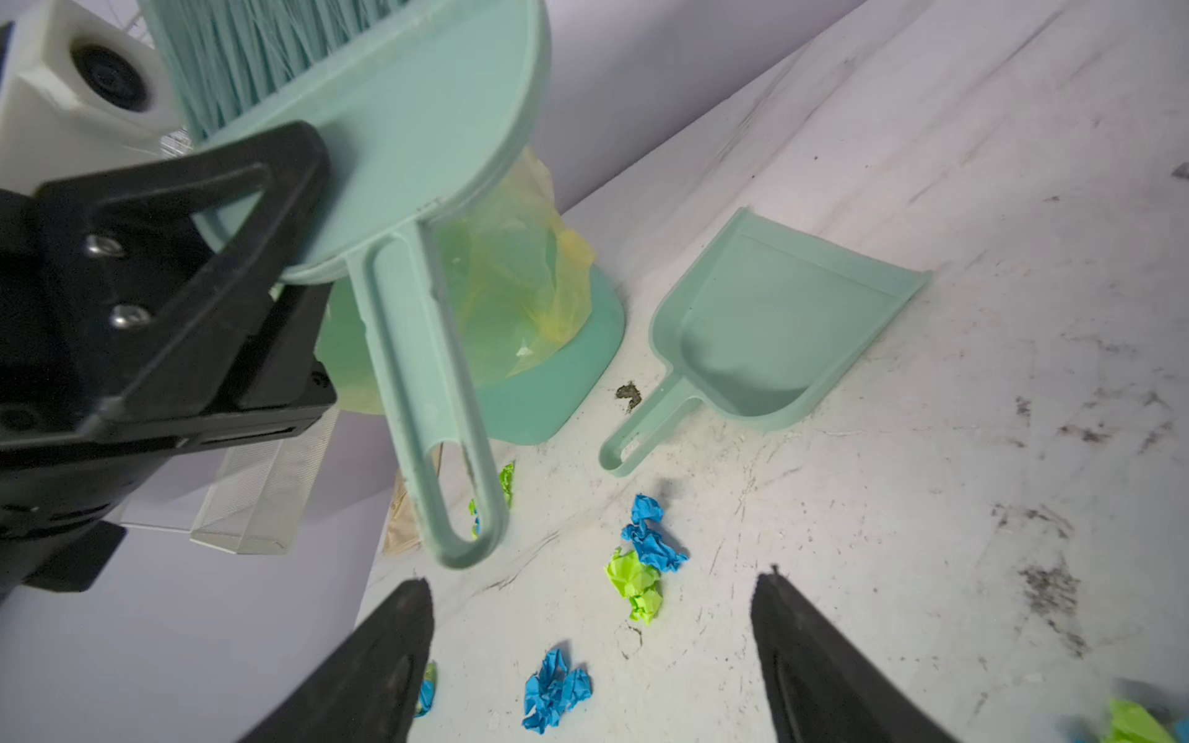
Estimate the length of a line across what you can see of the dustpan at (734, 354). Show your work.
Physical span: about 19.4 cm
Edges: (630, 472), (833, 245)
Span in the image = sqrt((833 - 630)^2 + (472 - 245)^2) = 305 px
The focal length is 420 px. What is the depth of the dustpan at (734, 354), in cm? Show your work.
Distance = focal length * physical span / span in the image = 420 * 19.4 / 305 = 26.7 cm
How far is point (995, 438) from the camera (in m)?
0.185
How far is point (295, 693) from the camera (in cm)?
6.5
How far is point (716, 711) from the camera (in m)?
0.229
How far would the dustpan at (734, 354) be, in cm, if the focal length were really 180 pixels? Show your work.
Distance = focal length * physical span / span in the image = 180 * 19.4 / 305 = 11.4 cm
